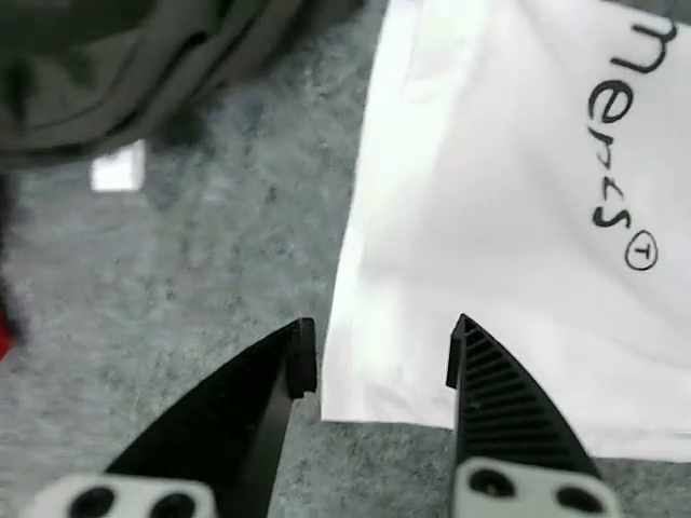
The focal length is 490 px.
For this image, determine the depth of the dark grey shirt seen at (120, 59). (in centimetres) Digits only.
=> 10.7
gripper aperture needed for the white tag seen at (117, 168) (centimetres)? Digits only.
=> 1.1
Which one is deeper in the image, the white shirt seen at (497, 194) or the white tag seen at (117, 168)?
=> white shirt
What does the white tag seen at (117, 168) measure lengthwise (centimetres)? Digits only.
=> 1.5
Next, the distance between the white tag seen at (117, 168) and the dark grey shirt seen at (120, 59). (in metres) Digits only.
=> 0.030
